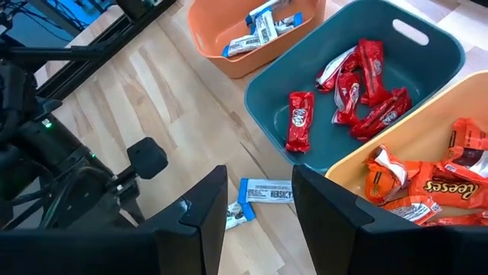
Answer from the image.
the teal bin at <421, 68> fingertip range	28.3 cm.
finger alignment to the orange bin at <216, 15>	5.8 cm left / 10.2 cm up.
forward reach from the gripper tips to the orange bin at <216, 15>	38.8 cm.
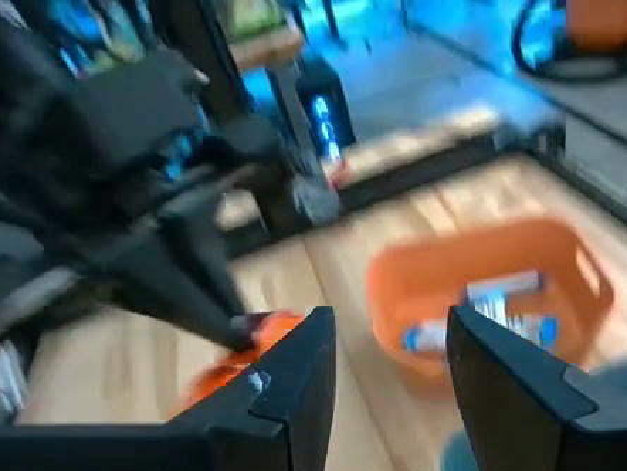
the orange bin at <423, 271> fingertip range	38.6 cm.
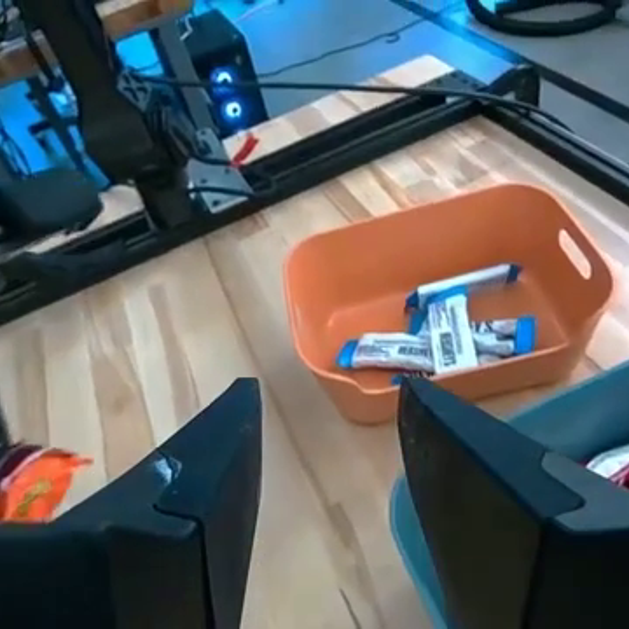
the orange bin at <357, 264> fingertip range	35.8 cm.
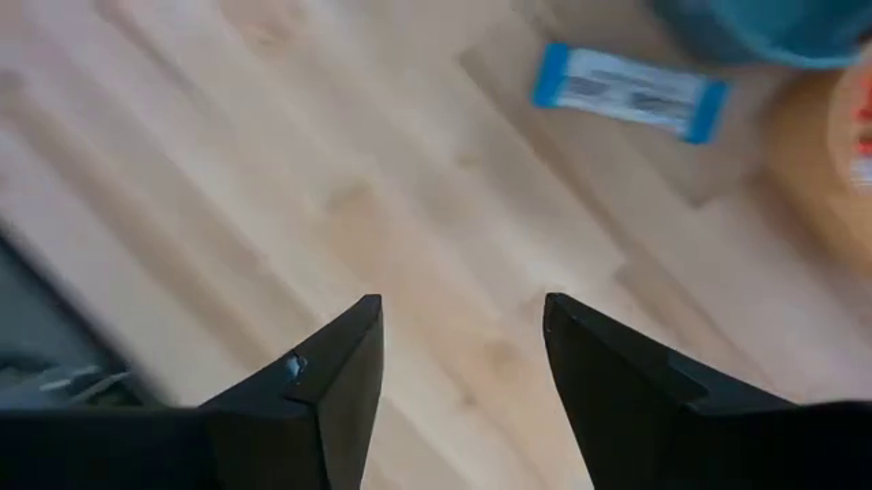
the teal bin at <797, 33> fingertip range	22.3 cm.
